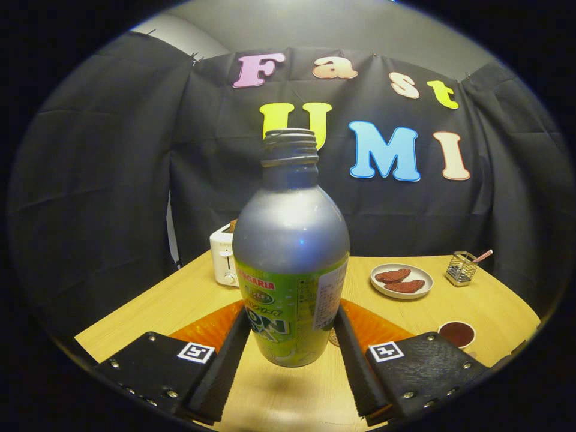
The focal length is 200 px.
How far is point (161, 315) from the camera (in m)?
0.319
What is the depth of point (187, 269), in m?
0.552
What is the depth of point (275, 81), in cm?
68.7
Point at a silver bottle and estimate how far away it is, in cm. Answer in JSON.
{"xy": [290, 240], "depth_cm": 8.0}
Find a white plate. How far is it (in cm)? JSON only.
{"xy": [402, 280], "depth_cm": 47.8}
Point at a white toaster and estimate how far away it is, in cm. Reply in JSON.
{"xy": [223, 258], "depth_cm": 44.5}
